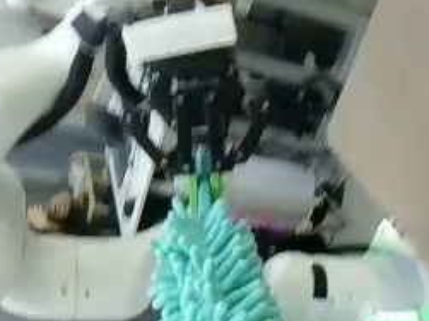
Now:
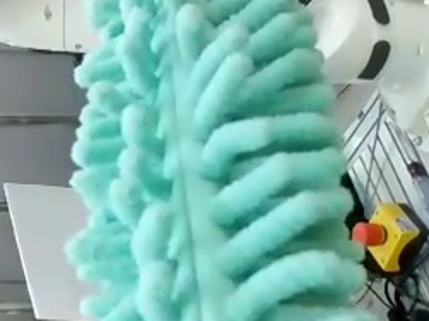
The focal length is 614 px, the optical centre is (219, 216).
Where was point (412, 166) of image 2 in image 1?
out of view
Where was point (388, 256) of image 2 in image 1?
out of view
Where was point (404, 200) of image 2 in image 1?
out of view
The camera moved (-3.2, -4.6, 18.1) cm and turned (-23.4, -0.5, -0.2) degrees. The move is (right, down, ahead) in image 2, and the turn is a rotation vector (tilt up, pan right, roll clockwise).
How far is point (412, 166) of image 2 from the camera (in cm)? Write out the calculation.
In image 1: out of view, so can't triangulate
Estimated depth ≈ 88.5 cm
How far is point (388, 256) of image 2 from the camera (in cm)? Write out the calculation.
In image 1: out of view, so can't triangulate
Estimated depth ≈ 88.2 cm
